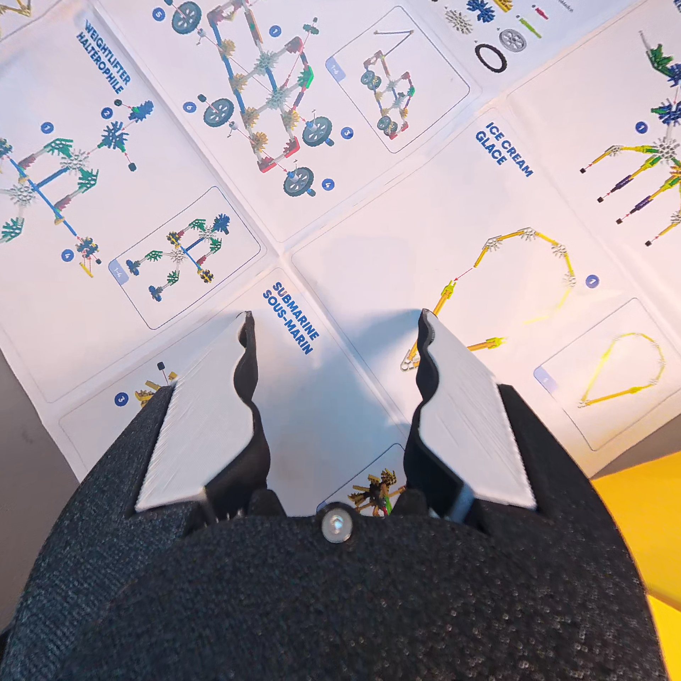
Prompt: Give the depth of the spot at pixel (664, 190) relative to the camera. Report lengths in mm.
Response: 153 millimeters

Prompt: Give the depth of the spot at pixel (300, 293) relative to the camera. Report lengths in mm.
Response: 153 millimeters

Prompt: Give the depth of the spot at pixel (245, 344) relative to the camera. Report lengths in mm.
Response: 112 millimeters

